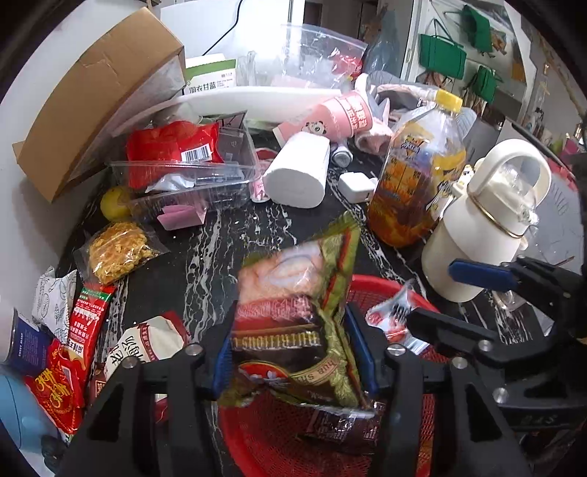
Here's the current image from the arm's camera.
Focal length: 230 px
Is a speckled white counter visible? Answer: no
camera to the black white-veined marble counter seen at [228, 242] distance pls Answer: 26 cm
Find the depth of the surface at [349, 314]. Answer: 10 cm
